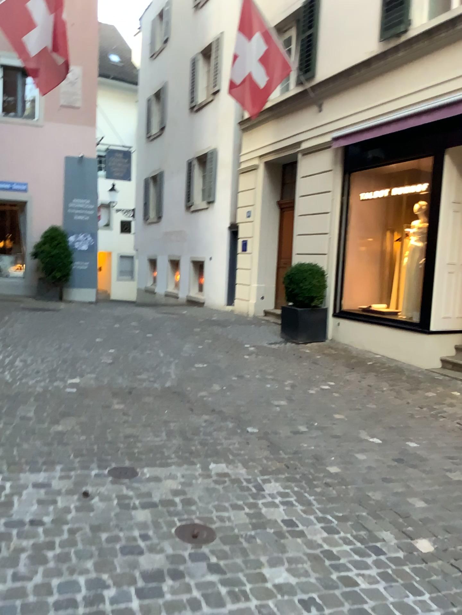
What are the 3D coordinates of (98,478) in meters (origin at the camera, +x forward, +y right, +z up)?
(3.03, -0.78, -1.05)

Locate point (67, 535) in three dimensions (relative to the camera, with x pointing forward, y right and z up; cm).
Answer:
(238, -76, -110)

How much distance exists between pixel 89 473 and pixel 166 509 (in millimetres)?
606

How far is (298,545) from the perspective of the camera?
8.36 ft

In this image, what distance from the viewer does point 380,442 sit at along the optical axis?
430 cm

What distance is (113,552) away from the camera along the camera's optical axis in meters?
2.29

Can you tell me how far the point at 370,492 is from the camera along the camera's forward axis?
329 centimetres

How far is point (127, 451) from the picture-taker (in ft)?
11.4

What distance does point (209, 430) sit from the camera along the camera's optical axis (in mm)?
4137

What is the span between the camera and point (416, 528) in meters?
2.89

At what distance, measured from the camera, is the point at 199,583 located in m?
2.15

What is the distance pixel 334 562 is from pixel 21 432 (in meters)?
2.30

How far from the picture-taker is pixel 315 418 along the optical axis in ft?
15.6

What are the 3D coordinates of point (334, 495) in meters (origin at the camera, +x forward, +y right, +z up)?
(3.19, 0.65, -1.21)
